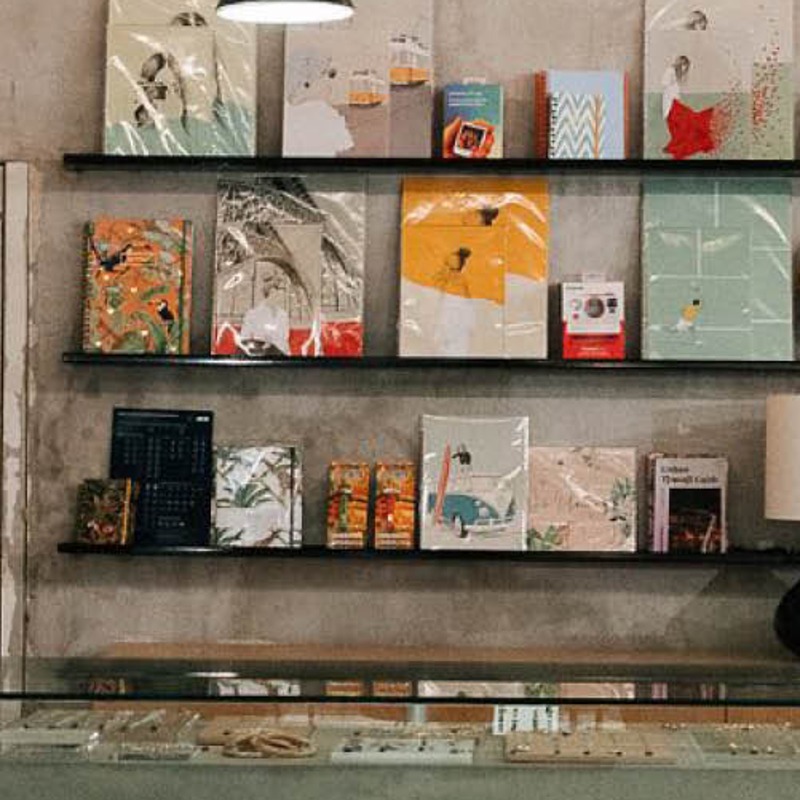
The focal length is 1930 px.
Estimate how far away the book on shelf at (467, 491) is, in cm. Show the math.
Edge pixels: (475, 415), (475, 551)
Real span ≈ 34.8 cm
Apparent span = 551 − 415 = 136 px
Depth = focal length × real span ÷ apparent span = 1930 × 34.8 ÷ 136 = 493.9 cm
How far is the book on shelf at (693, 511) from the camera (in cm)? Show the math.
Edge pixels: (688, 455), (688, 555)
Real span ≈ 25.5 cm
Apparent span = 555 − 455 = 100 px
Depth = focal length × real span ÷ apparent span = 1930 × 25.5 ÷ 100 = 492.1 cm
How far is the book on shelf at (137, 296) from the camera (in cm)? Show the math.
Edge pixels: (137, 218), (137, 357)
Real span ≈ 35.6 cm
Apparent span = 357 − 218 = 139 px
Depth = focal length × real span ÷ apparent span = 1930 × 35.6 ÷ 139 = 494.3 cm
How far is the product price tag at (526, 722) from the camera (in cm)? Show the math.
Edge pixels: (492, 720), (561, 718)
Real span ≈ 10.7 cm
Apparent span = √((561 − 492)² + (720 − 718)²) = 69 px
Depth = focal length × real span ÷ apparent span = 1930 × 10.7 ÷ 69 = 299.3 cm
